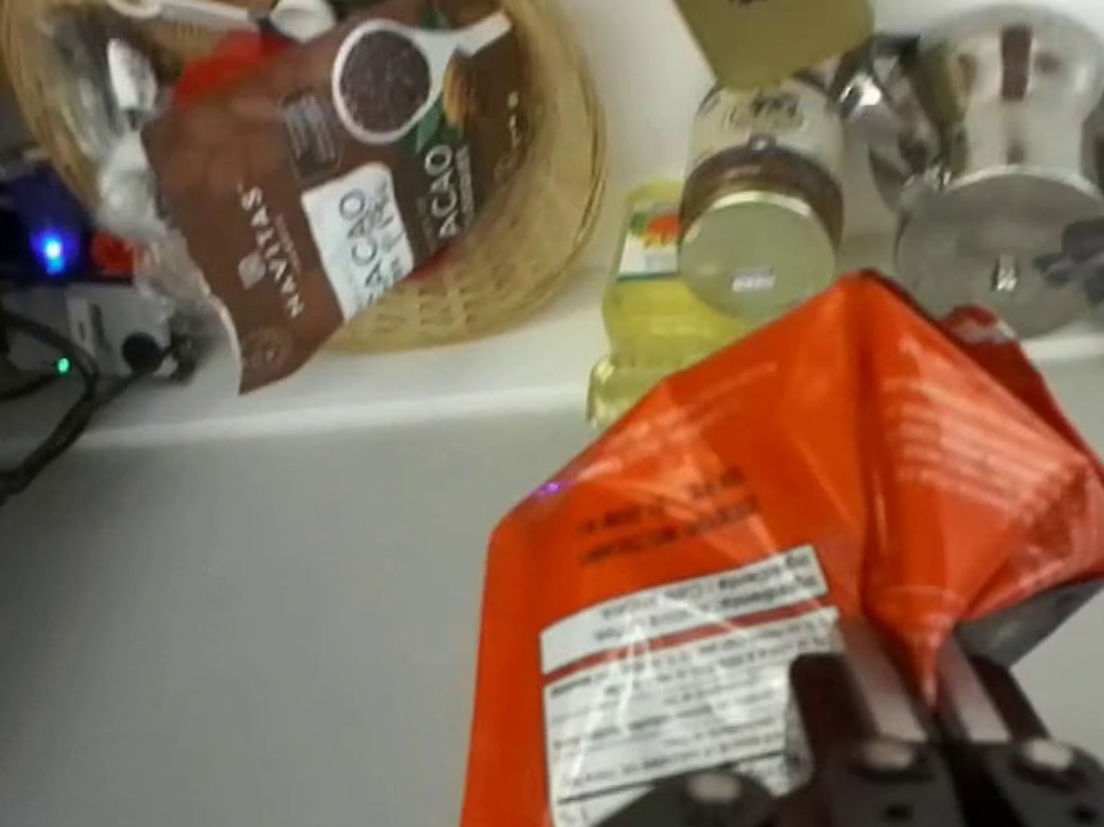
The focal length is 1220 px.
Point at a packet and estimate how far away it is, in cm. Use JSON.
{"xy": [331, 165], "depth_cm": 54.5}
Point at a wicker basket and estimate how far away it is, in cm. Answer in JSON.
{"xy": [507, 265], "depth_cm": 66.2}
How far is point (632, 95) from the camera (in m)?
0.624
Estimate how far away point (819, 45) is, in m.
0.497
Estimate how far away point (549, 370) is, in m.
0.686
